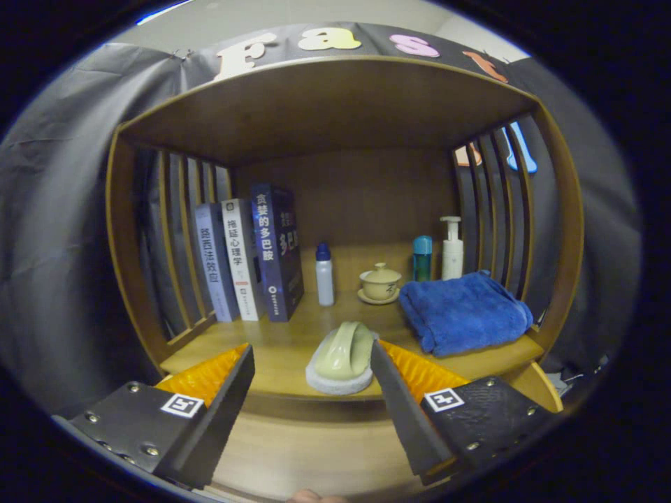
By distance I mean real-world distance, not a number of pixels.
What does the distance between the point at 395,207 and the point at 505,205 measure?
245 mm

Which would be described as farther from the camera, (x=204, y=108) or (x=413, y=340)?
(x=413, y=340)

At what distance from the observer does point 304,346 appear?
0.284 metres

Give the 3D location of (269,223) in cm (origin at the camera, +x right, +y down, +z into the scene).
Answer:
(-10.0, -4.9, 33.8)

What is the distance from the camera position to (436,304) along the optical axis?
0.283 metres

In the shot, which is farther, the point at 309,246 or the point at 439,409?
the point at 309,246

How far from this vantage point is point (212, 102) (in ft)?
0.578

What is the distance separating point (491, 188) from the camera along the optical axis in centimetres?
31.7

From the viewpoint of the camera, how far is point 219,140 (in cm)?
29.4

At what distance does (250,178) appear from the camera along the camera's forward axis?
48.4 cm

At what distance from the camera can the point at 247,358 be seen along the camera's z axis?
115 mm

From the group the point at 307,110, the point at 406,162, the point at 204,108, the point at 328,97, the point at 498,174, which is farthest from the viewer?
the point at 406,162

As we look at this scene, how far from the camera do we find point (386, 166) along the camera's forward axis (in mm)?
469

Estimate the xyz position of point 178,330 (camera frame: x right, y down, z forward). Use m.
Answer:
(-0.491, 0.284, 0.559)

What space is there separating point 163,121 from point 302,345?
391 millimetres

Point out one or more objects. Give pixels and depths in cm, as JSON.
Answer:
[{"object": "pale scrubbing brush", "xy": [342, 355], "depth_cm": 19.9}, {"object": "blue towel", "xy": [461, 311], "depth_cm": 25.6}]

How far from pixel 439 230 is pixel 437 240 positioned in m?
0.027

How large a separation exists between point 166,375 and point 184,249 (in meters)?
0.231
